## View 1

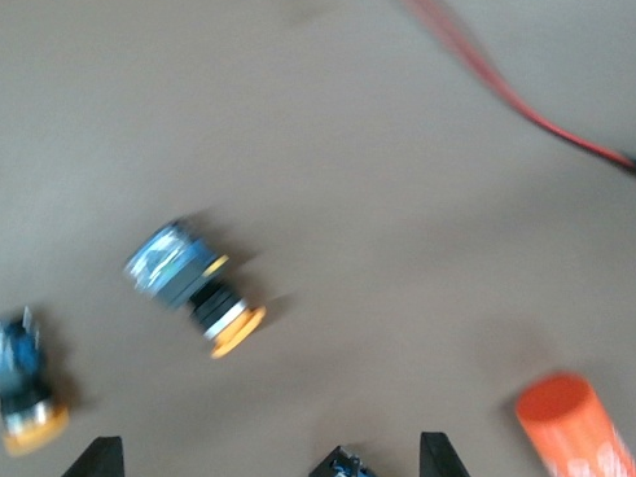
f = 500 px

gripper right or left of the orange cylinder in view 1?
left

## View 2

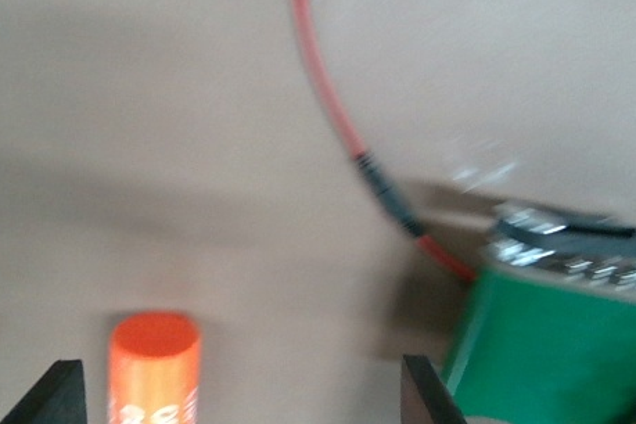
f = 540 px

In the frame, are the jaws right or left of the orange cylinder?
right

